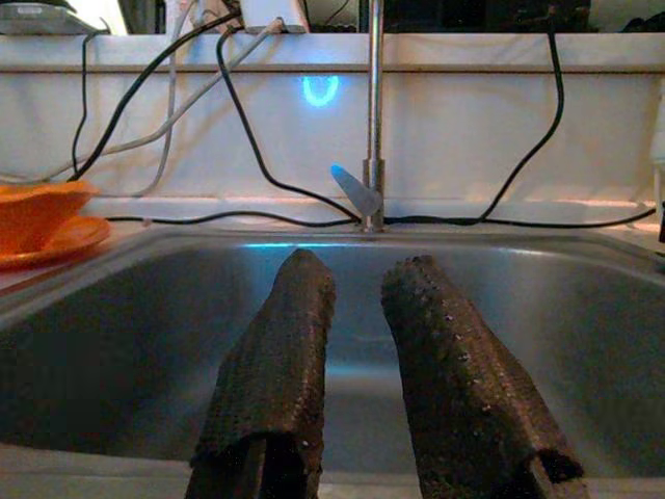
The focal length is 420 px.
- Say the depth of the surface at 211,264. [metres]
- 0.448 metres
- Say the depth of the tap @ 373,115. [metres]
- 0.467 metres
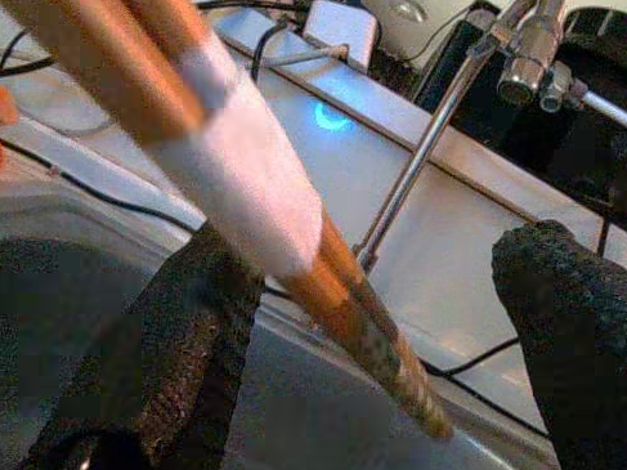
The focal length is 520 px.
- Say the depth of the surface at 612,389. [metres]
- 0.063 metres
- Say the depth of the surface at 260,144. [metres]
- 0.064 metres
